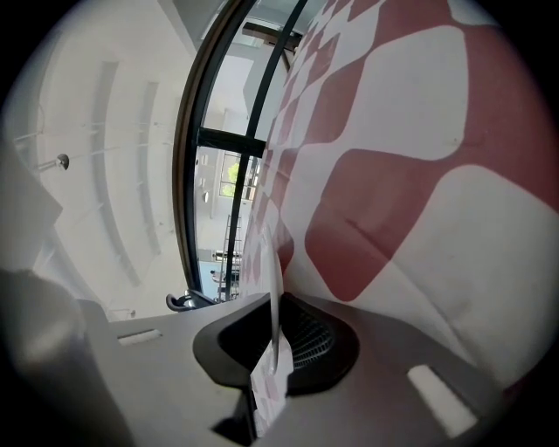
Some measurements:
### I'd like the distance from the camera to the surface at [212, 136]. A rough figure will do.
13 inches, roughly.

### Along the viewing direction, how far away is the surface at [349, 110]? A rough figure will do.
3 inches from the camera.

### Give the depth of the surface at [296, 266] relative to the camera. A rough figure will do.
It's about 5 inches away.

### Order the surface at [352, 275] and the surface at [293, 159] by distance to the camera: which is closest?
That's the surface at [352, 275].

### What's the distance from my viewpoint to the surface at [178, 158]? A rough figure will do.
Roughly 13 inches.

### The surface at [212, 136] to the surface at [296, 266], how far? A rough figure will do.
That's roughly 18 inches.

